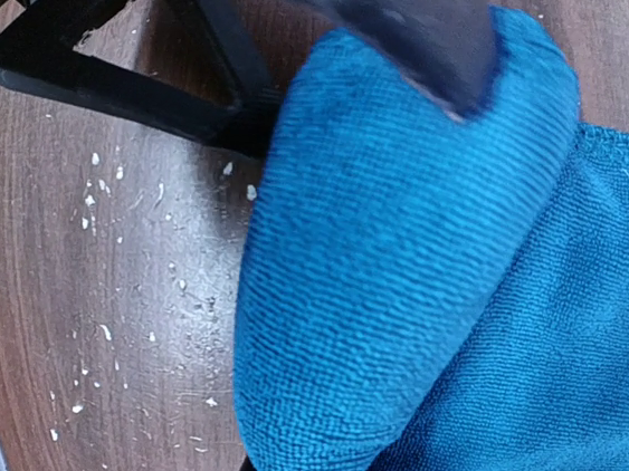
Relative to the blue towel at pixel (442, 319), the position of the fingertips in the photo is lower.
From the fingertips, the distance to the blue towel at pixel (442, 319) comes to 62 millimetres.
